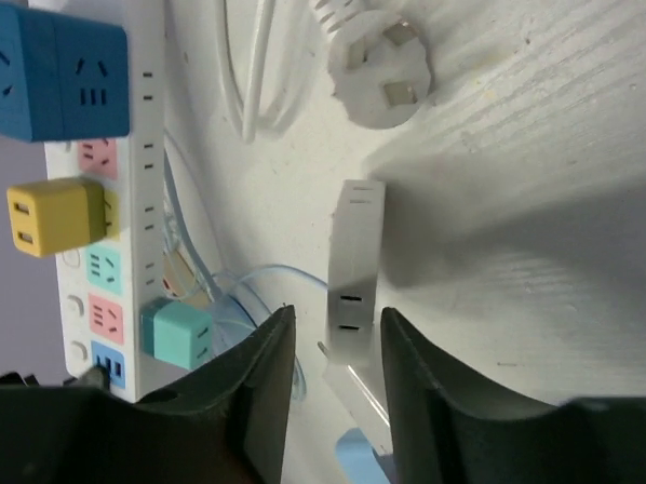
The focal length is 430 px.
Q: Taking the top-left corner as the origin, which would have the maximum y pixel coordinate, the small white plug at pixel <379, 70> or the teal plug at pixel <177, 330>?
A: the teal plug
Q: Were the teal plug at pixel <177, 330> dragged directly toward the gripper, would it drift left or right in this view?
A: right
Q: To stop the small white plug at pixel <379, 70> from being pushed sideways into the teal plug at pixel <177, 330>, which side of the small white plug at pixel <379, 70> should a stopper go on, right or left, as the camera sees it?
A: left
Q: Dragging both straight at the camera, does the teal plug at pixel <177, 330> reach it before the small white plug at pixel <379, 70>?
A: no
